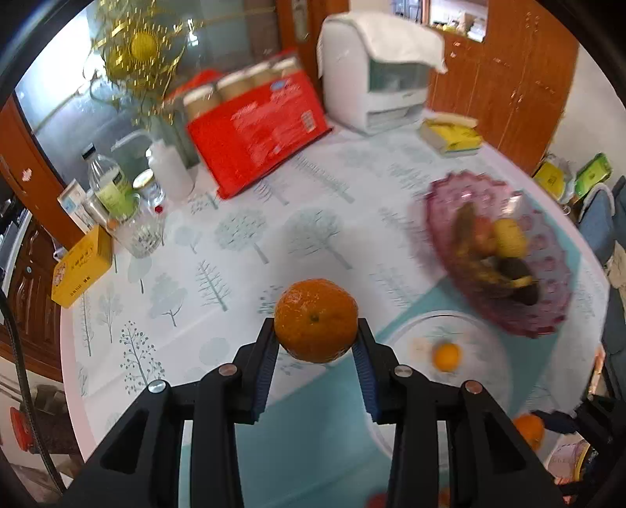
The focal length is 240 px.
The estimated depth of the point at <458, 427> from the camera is 2.1 inches.
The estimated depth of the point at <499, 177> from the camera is 16.2 inches.
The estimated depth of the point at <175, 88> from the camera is 13.4 inches.
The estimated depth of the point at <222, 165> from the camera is 13.9 inches.
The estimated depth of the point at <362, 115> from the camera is 17.2 inches.
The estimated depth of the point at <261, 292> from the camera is 12.1 inches.
